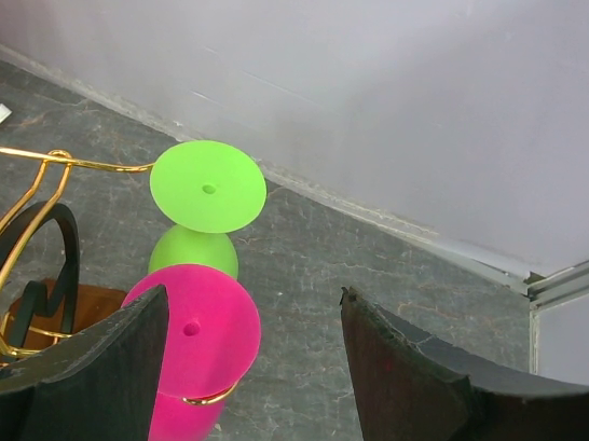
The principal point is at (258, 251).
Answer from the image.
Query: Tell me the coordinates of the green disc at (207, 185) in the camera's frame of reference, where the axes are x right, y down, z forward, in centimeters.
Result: (-3.4, -4.3, 27.8)
